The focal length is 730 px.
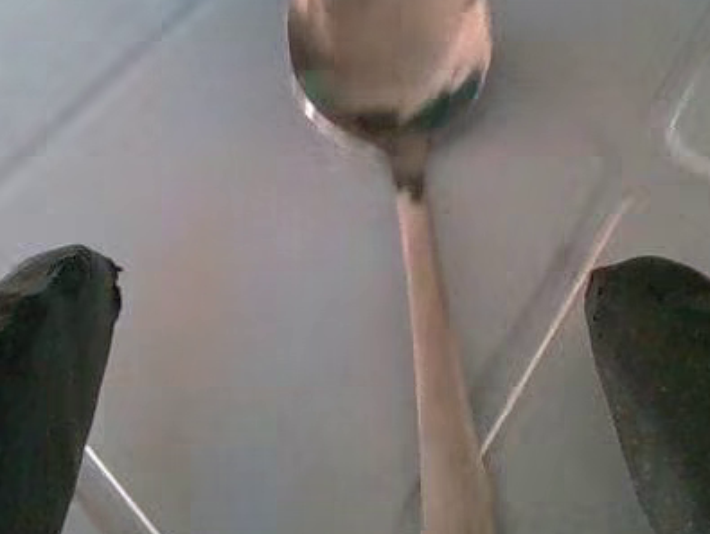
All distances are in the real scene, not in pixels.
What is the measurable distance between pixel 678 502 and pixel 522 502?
0.088 ft

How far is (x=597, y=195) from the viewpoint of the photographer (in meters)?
0.14

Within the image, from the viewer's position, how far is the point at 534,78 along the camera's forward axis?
0.499 ft

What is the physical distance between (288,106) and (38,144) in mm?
57

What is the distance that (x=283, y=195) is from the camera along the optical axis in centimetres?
14.0

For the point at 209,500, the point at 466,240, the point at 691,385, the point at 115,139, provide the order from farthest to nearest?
1. the point at 115,139
2. the point at 466,240
3. the point at 209,500
4. the point at 691,385

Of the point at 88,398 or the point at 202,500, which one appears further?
the point at 202,500

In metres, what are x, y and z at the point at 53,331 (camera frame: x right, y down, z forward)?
(-0.032, 0.007, 0.074)

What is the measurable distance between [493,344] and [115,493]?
63mm

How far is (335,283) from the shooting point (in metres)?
0.13

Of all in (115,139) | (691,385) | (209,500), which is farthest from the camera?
(115,139)

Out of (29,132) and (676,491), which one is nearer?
(676,491)

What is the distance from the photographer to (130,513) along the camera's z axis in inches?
4.24

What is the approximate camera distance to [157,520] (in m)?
0.11

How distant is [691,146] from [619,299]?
5.9 cm

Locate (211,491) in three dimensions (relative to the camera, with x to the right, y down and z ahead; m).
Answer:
(-0.022, 0.034, 0.109)

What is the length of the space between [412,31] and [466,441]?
0.08 m

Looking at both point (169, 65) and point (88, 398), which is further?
point (169, 65)

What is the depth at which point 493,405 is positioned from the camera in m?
0.11

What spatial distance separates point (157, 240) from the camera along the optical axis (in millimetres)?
137

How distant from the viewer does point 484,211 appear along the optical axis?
0.13m

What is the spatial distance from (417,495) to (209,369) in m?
0.04

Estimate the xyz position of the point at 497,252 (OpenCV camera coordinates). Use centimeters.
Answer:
(2.4, -0.3, 12.9)
